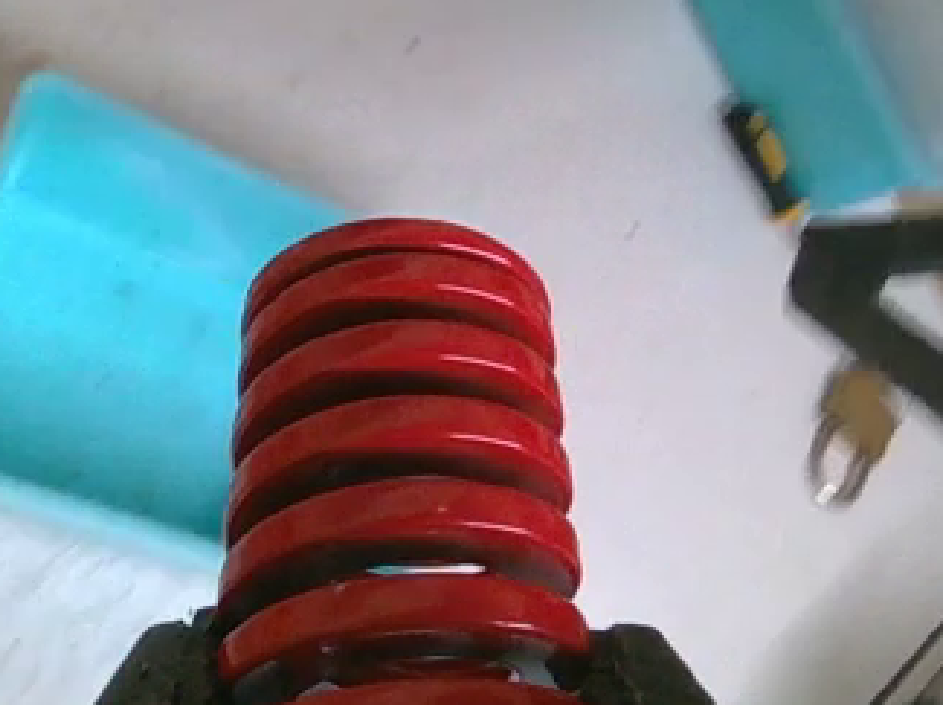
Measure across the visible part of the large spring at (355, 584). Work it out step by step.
Real size ≈ 2.9 cm
Edge pixels: (221, 584), (575, 584)
Size in the image = 575 - 221 = 354 px
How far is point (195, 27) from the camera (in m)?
0.410
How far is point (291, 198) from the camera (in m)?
0.327
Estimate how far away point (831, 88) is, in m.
0.515
